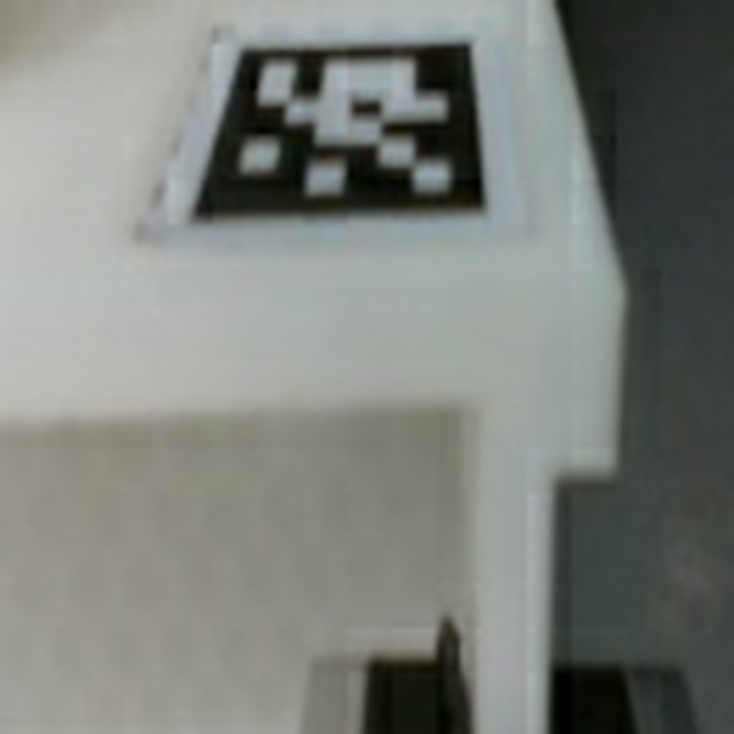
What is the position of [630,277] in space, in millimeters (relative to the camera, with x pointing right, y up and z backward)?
(32, 6, -105)

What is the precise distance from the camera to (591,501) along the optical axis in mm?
114

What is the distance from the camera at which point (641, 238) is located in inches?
4.08

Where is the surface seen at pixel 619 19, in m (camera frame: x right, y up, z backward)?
(0.028, 0.022, -0.097)

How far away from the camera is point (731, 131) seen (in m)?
0.10

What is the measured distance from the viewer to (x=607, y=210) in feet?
0.34

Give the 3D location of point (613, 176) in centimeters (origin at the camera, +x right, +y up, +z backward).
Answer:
(2.9, 1.3, -10.2)

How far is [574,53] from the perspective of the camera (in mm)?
98

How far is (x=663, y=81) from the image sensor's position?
3.87 inches

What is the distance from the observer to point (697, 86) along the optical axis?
9.8 centimetres

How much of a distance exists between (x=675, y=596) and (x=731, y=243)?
2.9 centimetres

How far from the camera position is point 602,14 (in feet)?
0.32

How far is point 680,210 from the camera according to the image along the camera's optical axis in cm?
10.2
